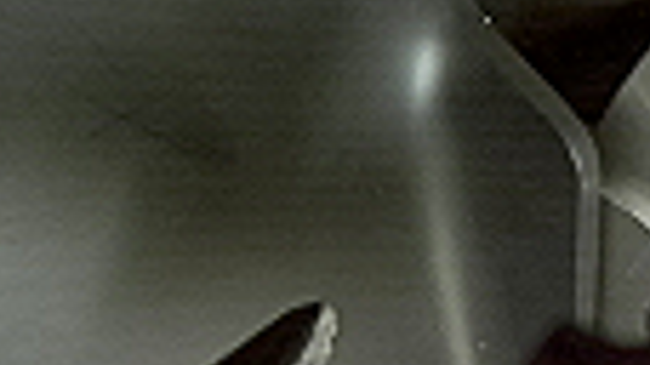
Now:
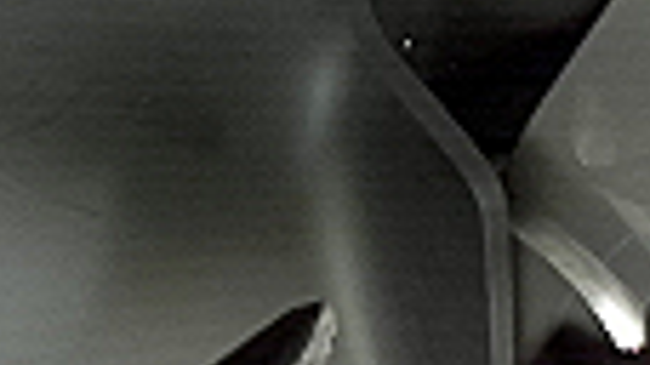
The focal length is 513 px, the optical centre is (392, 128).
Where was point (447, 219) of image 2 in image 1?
[543, 179]
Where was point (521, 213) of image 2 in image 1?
[612, 173]
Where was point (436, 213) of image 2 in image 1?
[532, 174]
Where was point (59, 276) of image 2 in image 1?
[210, 220]
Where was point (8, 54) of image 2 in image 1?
[176, 20]
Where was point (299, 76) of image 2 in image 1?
[407, 47]
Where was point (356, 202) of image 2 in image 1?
[454, 164]
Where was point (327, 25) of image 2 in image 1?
[432, 0]
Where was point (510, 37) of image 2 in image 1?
[580, 15]
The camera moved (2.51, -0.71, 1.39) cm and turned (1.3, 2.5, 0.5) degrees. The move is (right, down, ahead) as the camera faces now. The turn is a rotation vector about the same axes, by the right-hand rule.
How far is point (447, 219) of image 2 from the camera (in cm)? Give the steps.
In image 1: (543, 179)
Lens distortion: small
Corrected for the turn = (543, 179) rotated by (-1.3, -2.5, -0.5) degrees = (520, 189)
Disparity in x = 520 - 447 = 73 px
Pixels from centre = 520 - 392 = 128 px
Depth = (focal length * move right - pixels from centre * move ahead) / disparity = (513 * 2.51 - 128 * 1.39) / 73 = (1287.63 - 177.92) / 73 = 1109.71 / 73 = 15.2 cm
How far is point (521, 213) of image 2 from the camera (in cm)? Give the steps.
In image 1: (612, 173)
Lens distortion: small
Corrected for the turn = (612, 173) rotated by (-1.3, -2.5, -0.5) degrees = (587, 182)
Disparity in x = 587 - 521 = 66 px
Pixels from centre = 587 - 392 = 195 px
Depth = (focal length * move right - pixels from centre * move ahead) / disparity = (513 * 2.51 - 195 * 1.39) / 66 = (1287.63 - 271.05) / 66 = 1016.58 / 66 = 15.4 cm
